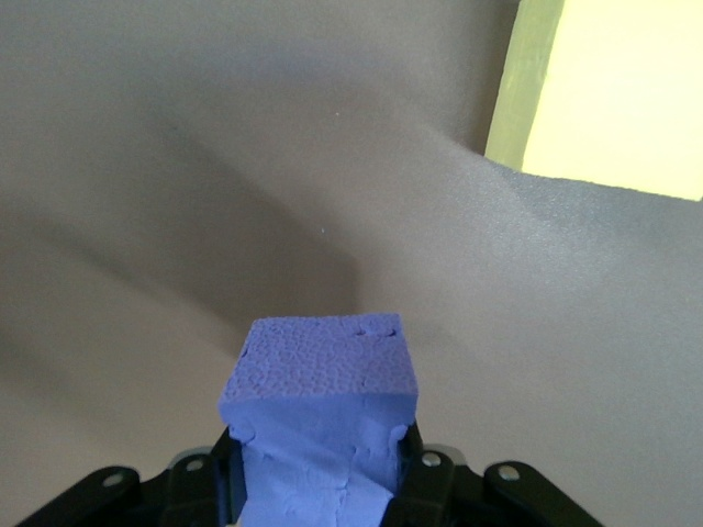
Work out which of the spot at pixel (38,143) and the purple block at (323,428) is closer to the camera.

purple block at (323,428)

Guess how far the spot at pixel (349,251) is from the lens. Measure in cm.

21.2

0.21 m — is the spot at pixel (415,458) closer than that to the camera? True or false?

true

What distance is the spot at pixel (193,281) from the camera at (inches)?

8.8

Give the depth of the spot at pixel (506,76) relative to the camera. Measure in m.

0.176

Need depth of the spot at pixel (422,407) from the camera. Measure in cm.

23.6

